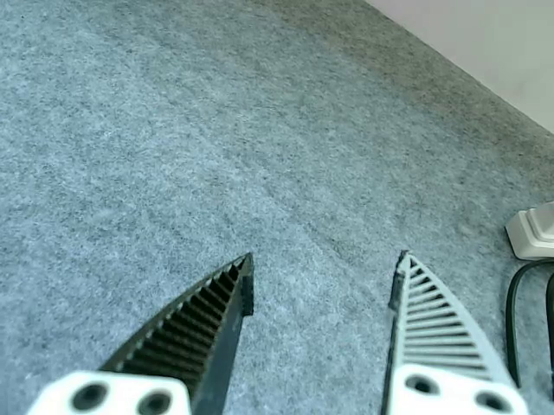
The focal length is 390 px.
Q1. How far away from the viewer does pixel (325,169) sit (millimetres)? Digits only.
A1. 275

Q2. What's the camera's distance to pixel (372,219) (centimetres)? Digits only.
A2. 25.7

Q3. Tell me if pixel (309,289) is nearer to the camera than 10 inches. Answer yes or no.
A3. yes

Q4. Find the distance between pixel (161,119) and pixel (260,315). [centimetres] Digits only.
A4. 15.1

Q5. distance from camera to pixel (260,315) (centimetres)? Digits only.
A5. 19.7

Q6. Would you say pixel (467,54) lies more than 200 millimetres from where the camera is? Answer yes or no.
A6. yes

